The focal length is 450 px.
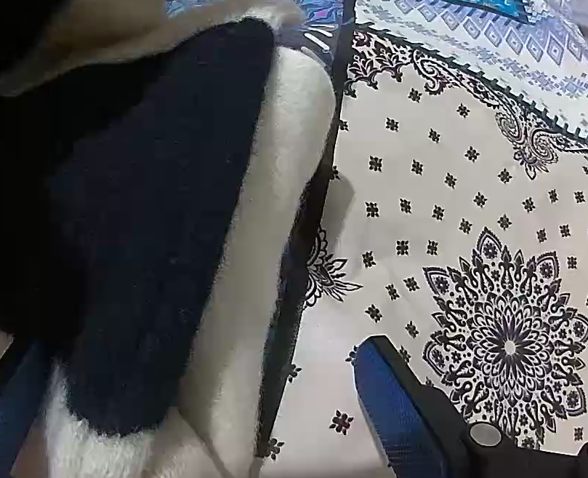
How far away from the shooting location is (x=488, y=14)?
29.0cm

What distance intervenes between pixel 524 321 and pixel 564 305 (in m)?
0.03

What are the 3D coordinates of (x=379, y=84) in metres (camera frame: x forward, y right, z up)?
(0.210, 0.044, 0.075)

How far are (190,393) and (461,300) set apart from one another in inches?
5.34

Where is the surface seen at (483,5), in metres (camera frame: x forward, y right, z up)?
(0.296, 0.158, 0.176)

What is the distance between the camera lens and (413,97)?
212 millimetres

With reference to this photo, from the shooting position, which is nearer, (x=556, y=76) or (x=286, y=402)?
(x=286, y=402)

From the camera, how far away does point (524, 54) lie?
27.4 centimetres

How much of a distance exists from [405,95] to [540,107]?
104mm

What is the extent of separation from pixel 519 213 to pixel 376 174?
8.1 centimetres

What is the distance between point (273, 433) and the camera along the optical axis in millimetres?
119

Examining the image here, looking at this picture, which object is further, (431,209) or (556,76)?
(556,76)

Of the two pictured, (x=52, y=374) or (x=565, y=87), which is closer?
(x=52, y=374)

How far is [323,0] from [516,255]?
17.8 centimetres

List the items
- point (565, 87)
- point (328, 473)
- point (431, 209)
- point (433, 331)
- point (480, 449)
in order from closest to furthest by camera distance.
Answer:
point (480, 449)
point (328, 473)
point (433, 331)
point (431, 209)
point (565, 87)

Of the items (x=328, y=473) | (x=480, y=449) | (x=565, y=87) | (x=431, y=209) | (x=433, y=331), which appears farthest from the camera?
(x=565, y=87)

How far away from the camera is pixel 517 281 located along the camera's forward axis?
19.8cm

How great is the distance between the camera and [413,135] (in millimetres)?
204

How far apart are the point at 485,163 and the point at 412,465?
167mm

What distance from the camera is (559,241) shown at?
205 millimetres

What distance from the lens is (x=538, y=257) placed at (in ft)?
0.67

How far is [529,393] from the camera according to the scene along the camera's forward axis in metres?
0.18

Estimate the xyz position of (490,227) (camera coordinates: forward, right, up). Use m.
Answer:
(0.205, 0.097, 0.005)
